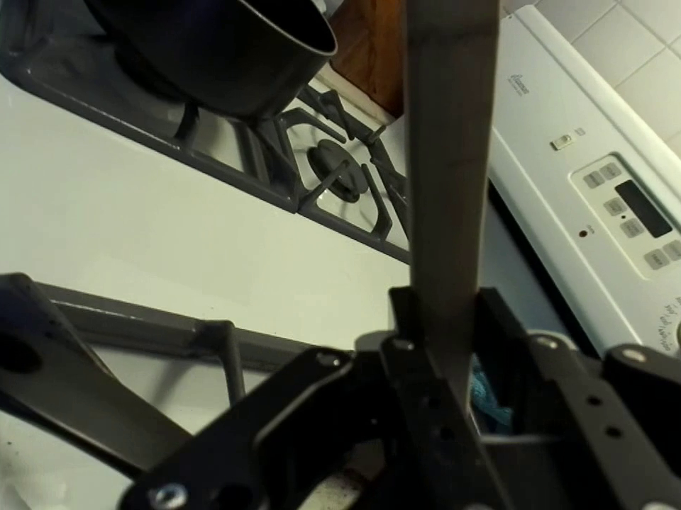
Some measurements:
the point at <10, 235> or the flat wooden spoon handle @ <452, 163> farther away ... The point at <10, 235>
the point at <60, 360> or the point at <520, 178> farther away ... The point at <520, 178>
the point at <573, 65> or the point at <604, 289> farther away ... The point at <573, 65>
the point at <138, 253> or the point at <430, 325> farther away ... The point at <138, 253>
